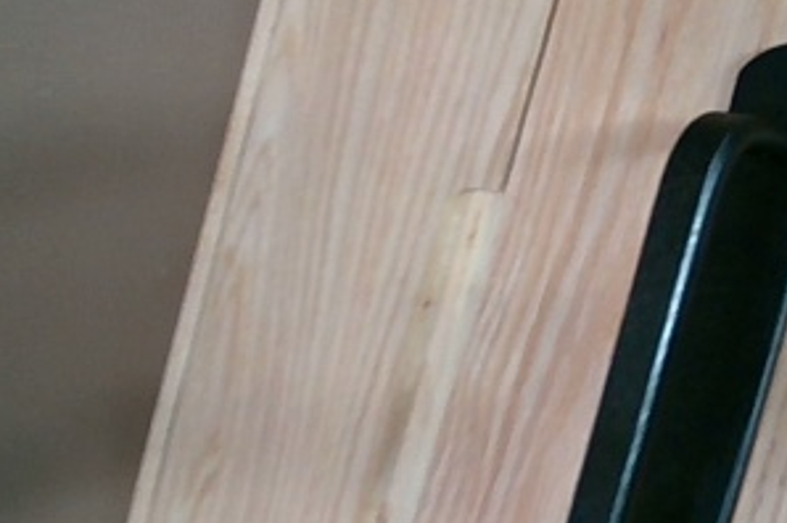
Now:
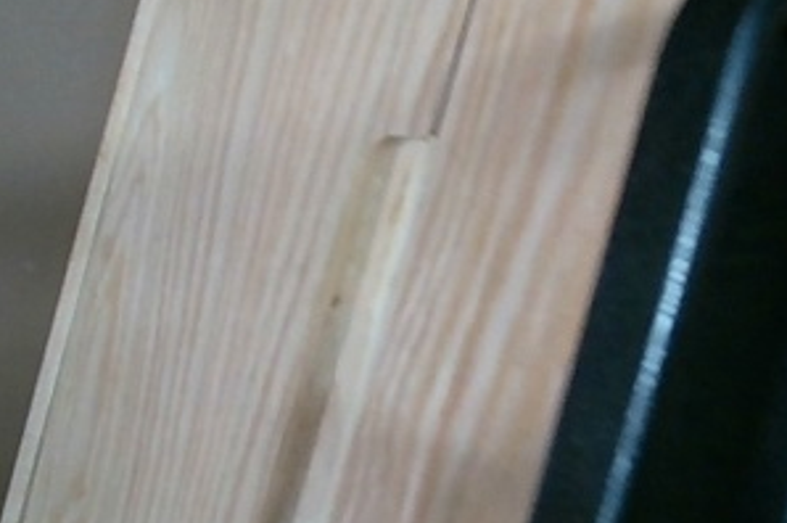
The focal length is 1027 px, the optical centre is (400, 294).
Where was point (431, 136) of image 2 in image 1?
[500, 190]
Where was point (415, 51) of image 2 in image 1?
[487, 128]
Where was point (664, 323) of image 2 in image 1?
[668, 334]
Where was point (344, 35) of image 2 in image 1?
[430, 109]
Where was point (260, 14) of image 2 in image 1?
[357, 83]
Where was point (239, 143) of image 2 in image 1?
[344, 183]
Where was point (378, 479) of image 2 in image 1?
[468, 431]
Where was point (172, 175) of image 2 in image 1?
[286, 203]
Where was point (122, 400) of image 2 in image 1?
[250, 376]
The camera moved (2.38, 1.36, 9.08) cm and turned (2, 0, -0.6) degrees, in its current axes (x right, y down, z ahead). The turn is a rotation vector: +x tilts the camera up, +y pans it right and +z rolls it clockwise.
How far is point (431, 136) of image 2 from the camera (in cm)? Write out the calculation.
Same point in image 1: (500, 190)
Lens distortion: small
Without the rotation = (500, 190) rotated by (-2, 0, 0.6) degrees = (501, 227)
Parallax in y = 227 - 136 = 91 px
Pixels from centre = 227 - 294 = -67 px
Depth = (focal length * move down - pixels from centre * move ahead) / parallax = (1027 * 1.36 - (-67) * 9.08) / 91 = (1396.72 - (-608.36)) / 91 = 2005.08 / 91 = 22.0 cm
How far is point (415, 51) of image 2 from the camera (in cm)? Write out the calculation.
Same point in image 1: (487, 128)
Lens distortion: small
Without the rotation = (487, 128) rotated by (-2, 0, 0.6) degrees = (488, 166)
Parallax in y = 166 - 51 = 115 px
Pixels from centre = 166 - 294 = -128 px
Depth = (focal length * move down - pixels from centre * move ahead) / parallax = (1027 * 1.36 - (-128) * 9.08) / 115 = (1396.72 - (-1162.24)) / 115 = 2558.96 / 115 = 22.3 cm
